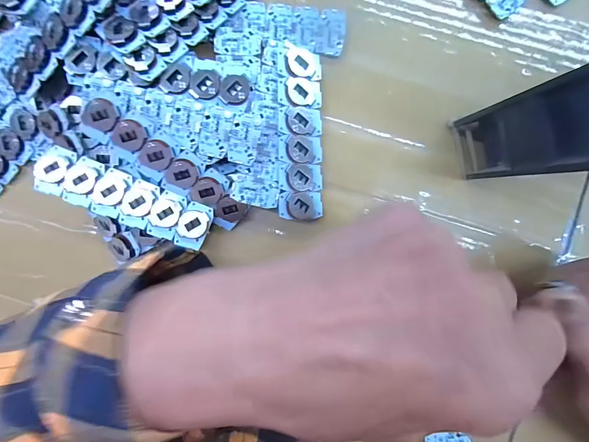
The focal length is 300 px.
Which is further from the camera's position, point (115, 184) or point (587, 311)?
point (115, 184)

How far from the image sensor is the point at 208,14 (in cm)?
19.3

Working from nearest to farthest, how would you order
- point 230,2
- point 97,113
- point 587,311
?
point 587,311
point 97,113
point 230,2

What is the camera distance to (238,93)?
18.9 centimetres

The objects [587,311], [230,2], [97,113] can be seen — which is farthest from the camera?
[230,2]

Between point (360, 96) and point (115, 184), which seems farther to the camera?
point (360, 96)

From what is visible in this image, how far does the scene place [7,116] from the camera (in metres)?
0.205

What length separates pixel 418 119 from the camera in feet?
0.687

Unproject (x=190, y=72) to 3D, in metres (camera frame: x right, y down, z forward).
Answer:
(-0.064, -0.092, 0.188)

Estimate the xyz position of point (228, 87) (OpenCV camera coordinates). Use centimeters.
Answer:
(-4.1, -8.3, 18.9)

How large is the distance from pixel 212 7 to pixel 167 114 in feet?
0.251

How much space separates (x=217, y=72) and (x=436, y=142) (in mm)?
152

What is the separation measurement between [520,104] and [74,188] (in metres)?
0.251

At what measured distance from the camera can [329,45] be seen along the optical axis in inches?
8.02

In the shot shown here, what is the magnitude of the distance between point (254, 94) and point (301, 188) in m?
0.068

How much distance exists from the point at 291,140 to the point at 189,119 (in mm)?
63

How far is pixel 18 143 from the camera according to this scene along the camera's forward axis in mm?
206

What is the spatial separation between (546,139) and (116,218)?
0.237 m

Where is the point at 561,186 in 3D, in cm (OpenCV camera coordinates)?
(17.8, -2.3, 20.3)

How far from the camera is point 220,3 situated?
0.644ft

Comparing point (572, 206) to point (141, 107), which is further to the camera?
point (572, 206)

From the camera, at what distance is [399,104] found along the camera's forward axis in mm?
209

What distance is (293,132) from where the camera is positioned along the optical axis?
0.639 ft
